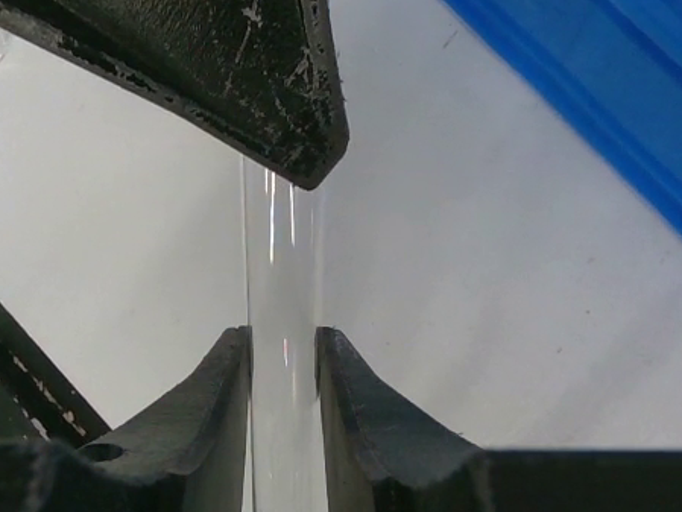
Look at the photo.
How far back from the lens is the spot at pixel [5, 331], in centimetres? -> Approx. 27.7 centimetres
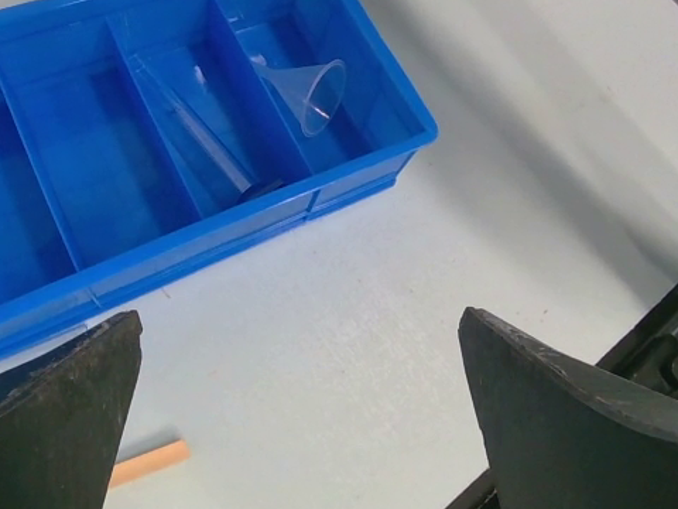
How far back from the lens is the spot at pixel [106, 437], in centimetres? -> Approx. 12.0 centimetres
